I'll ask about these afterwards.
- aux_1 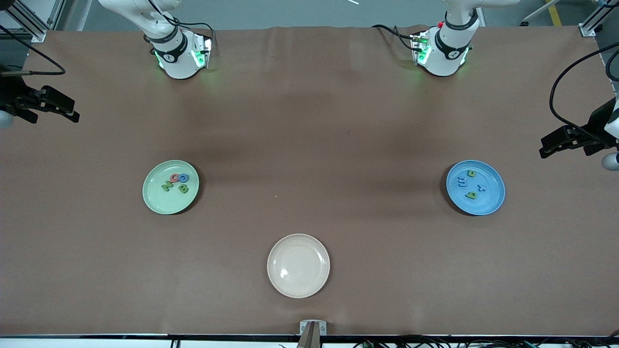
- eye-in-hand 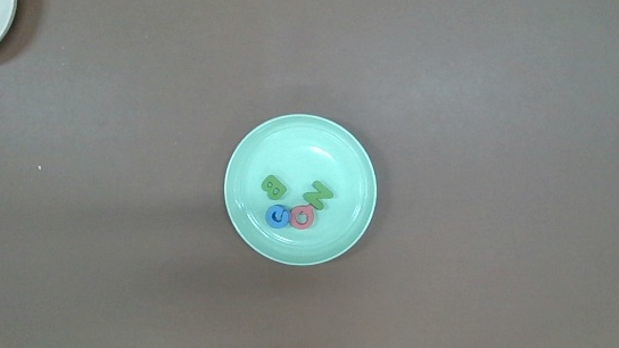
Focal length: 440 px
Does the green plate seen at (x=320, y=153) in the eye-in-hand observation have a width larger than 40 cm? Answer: No
